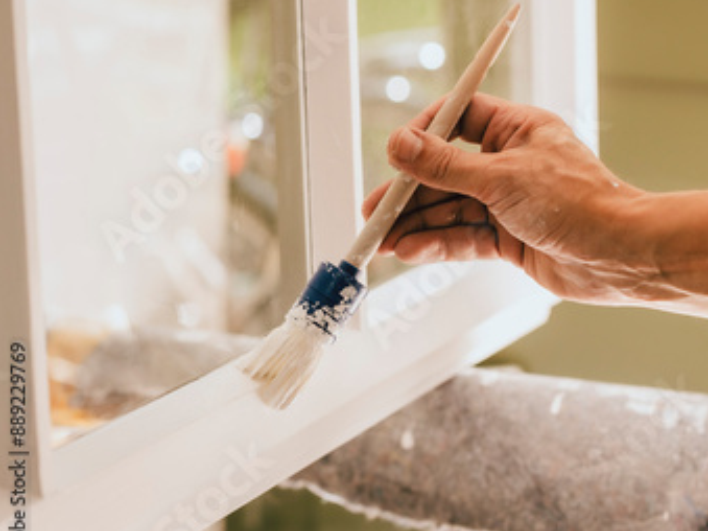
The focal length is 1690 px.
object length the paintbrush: 9.5 inches
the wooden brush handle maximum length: 6.4 inches
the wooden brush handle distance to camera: 36.0 inches
